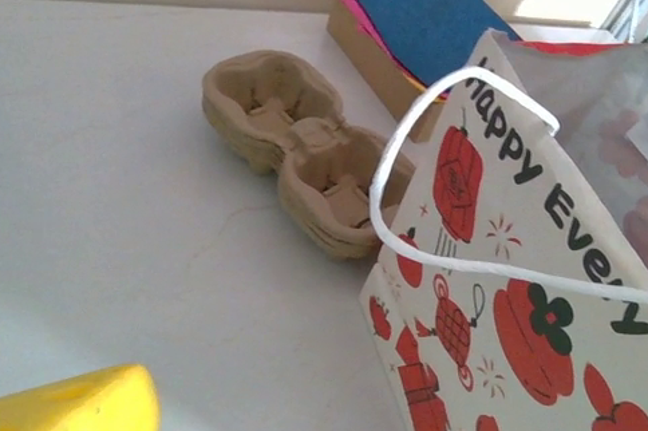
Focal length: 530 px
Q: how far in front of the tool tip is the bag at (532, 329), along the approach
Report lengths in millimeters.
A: Approximately 114 mm.
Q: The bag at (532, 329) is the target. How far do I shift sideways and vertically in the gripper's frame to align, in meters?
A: 0.056 m right, 0.082 m down.
